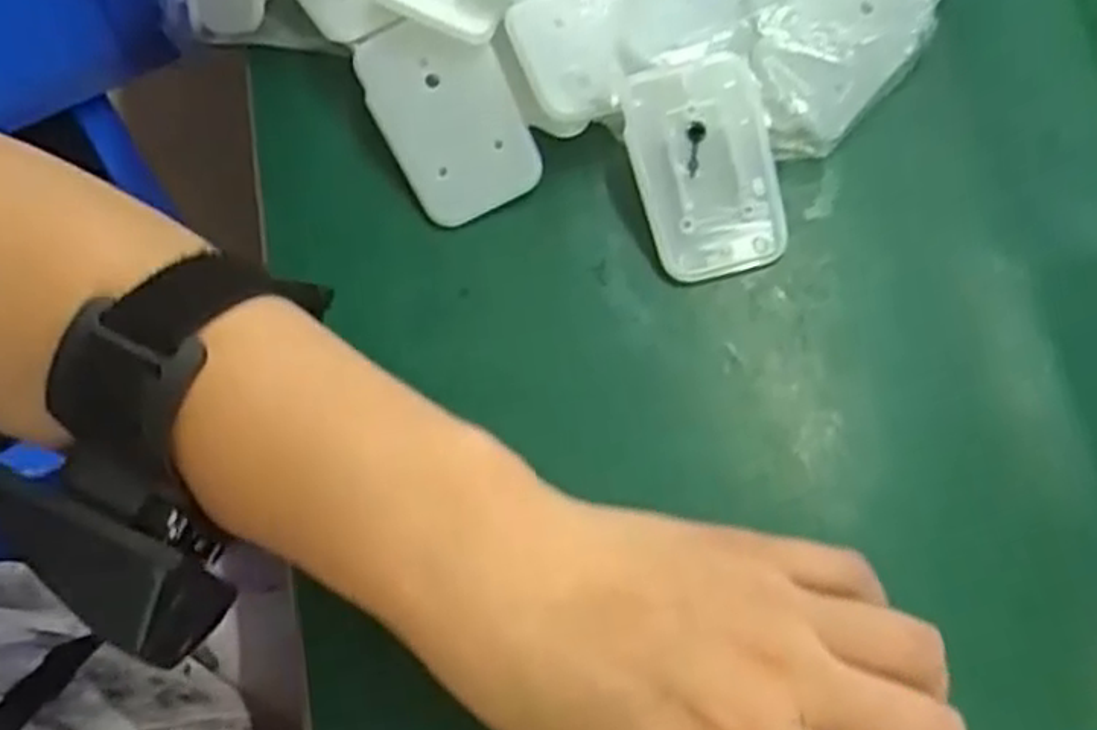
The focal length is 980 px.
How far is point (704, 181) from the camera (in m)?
0.31
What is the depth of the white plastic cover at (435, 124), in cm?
32.5
